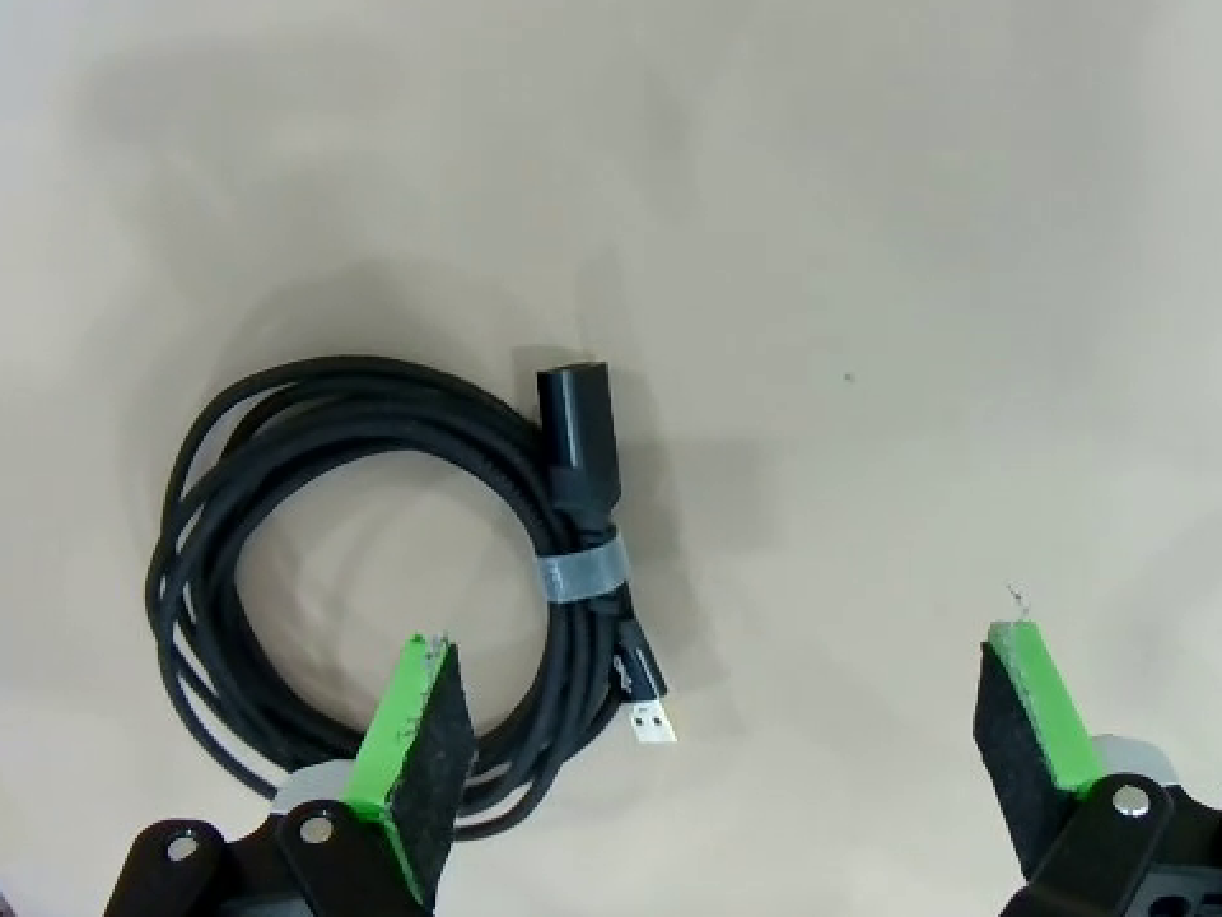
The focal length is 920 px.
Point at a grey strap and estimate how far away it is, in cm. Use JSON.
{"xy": [581, 574], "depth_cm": 19.8}
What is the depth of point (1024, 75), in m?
0.19
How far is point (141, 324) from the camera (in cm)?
20.2
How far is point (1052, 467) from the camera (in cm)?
21.9
